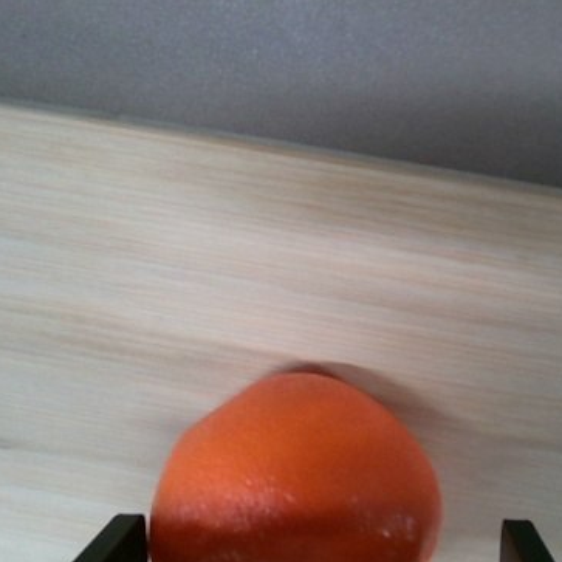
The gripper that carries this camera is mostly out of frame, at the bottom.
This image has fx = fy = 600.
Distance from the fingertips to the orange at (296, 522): 3.9 centimeters.
